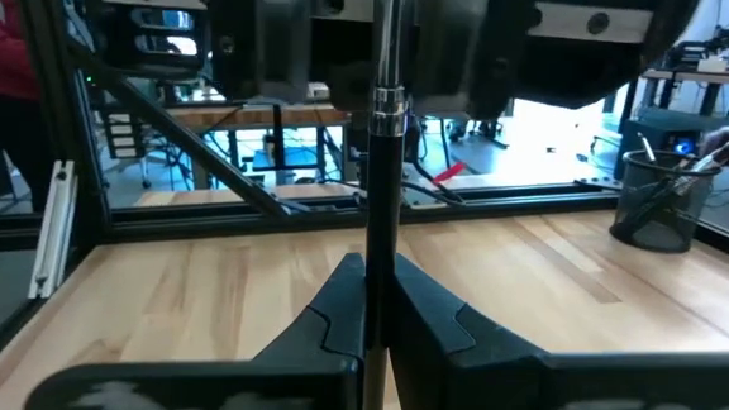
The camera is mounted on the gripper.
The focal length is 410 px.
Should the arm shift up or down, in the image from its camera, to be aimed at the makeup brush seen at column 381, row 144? up
